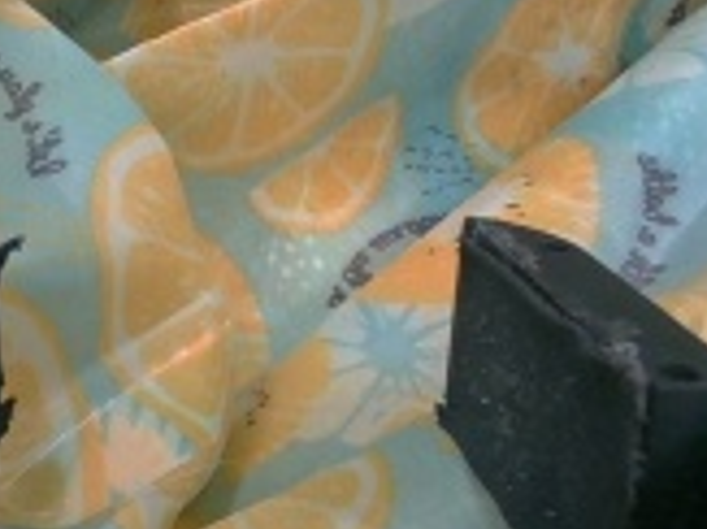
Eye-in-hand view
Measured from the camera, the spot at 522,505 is 94 mm away.
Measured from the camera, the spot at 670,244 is 184 mm away.
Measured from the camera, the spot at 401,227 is 207 mm away.
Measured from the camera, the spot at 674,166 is 188 mm away.
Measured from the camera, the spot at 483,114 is 215 mm away.
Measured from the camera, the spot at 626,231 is 181 mm away.
